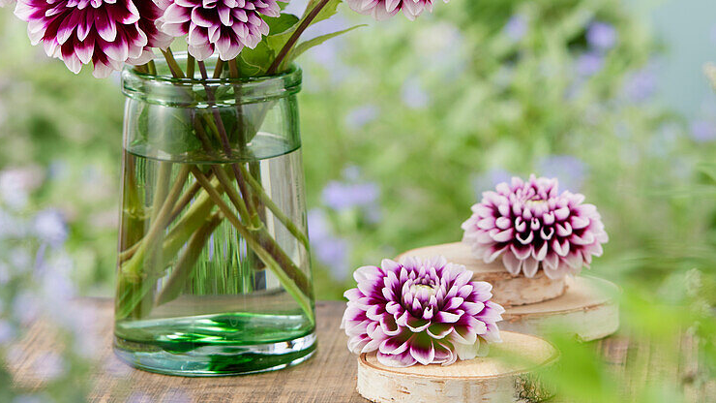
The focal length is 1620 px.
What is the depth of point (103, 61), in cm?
94.0
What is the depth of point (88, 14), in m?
0.94
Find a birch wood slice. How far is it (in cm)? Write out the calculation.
Pixel: (497, 276)
Opposite edges: (403, 253), (558, 295)
Size in the image = sqrt((558 - 403)^2 + (295 - 253)^2) = 161 px
Physical size: about 10.6 cm
Depth = focal length * physical size / size in the image = 1620 * 10.6 / 161 = 106.7 cm
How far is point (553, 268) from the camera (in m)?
1.05
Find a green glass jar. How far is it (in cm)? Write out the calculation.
Pixel: (212, 226)
Opposite edges: (210, 81), (216, 373)
Size in the image = sqrt((216 - 210)^2 + (373 - 81)^2) = 292 px
Physical size: about 18.2 cm
Depth = focal length * physical size / size in the image = 1620 * 18.2 / 292 = 101.0 cm
